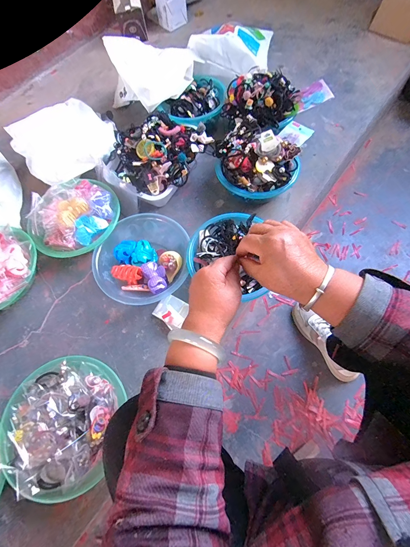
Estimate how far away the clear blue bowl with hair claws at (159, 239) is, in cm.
66.9
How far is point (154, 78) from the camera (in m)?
0.758
